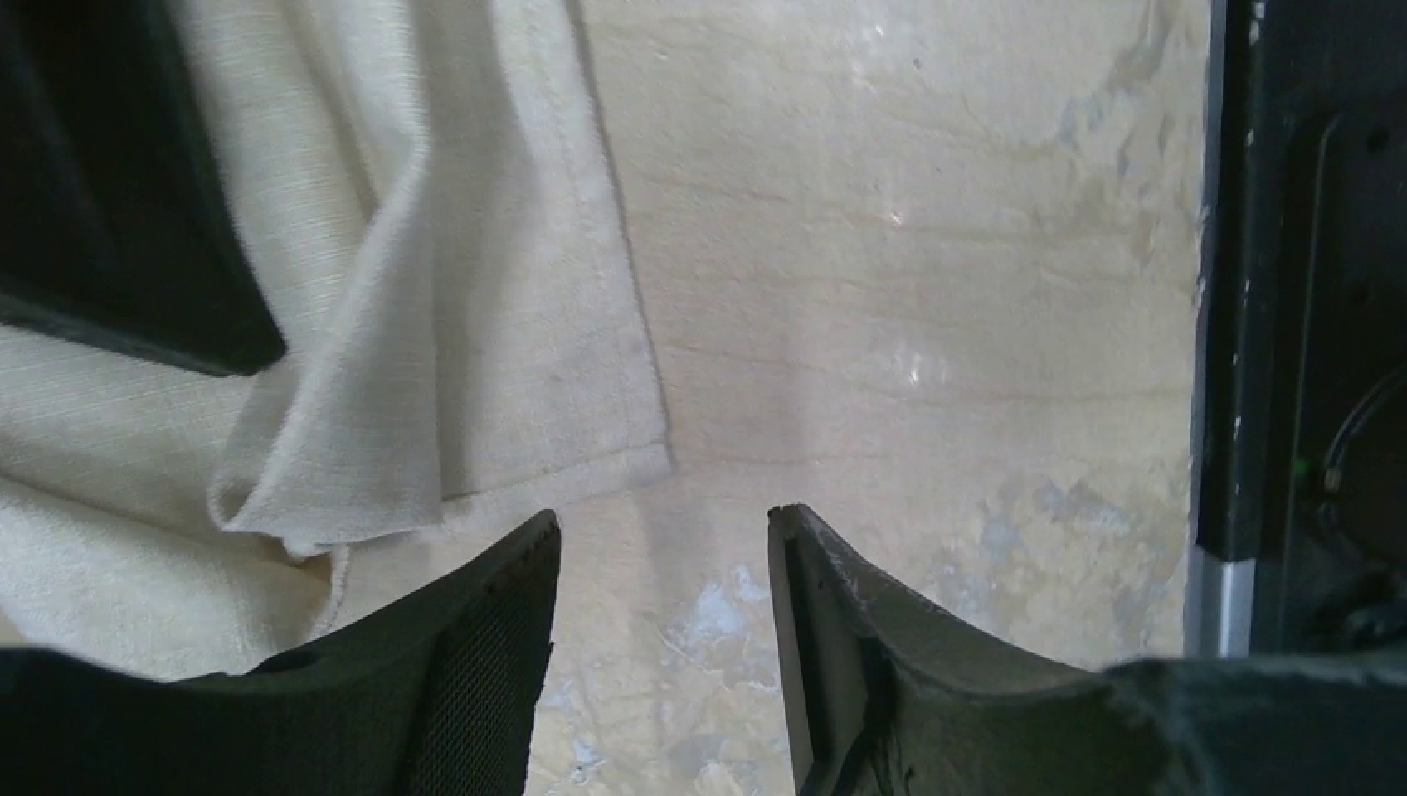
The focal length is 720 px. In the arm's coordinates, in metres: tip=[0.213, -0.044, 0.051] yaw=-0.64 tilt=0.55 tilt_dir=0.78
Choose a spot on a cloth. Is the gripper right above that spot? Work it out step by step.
Cloth: at (462, 388)
Where the gripper would land: (668, 451)
Gap right in the image ≈ -0.052 m
Gap up in the image ≈ 0.019 m
Image right, in the arm's axes = (cos(yaw), sin(yaw)) = (cos(-0.64), sin(-0.64)) = (0.802, -0.597)
Image up, in the arm's axes = (-sin(yaw), cos(yaw)) = (0.597, 0.802)
Move = gap right × image right + gap up × image up = -0.052 × (0.802, -0.597) + 0.019 × (0.597, 0.802) = (-0.030, 0.046) m
Goal = tip + move = (0.213, -0.044) + (-0.030, 0.046) = (0.183, 0.002) m
Length of the move = √((-0.030)² + 0.046²) = 0.055 m
Lined up (within 0.02 m)? 0.055 ≥ 0.02, so no
